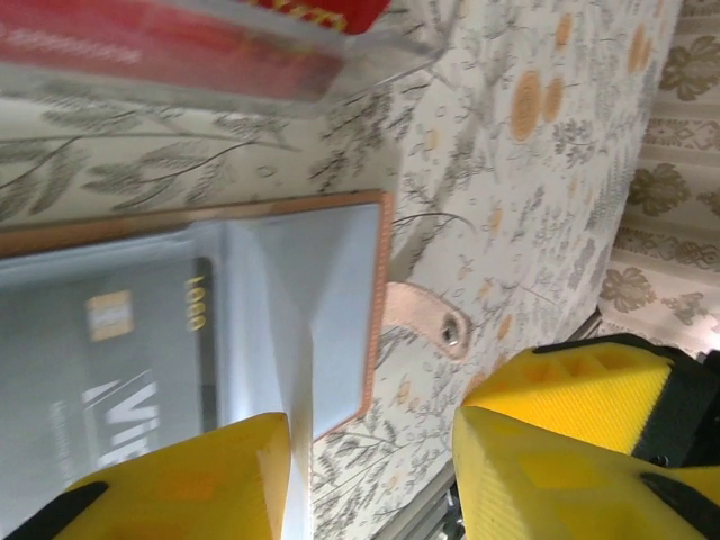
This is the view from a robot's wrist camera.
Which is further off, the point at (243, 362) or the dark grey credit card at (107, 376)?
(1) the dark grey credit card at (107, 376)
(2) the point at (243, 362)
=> 2
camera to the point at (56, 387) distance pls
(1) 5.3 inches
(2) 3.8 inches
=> 2
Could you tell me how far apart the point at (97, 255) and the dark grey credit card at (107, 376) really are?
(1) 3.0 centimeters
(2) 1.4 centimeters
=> 1
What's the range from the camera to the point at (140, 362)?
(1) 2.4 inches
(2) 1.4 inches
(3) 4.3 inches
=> 3
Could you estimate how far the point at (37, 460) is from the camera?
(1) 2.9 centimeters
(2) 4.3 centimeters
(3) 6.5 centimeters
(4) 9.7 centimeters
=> 4
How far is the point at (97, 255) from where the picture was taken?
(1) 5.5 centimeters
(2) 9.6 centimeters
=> 2
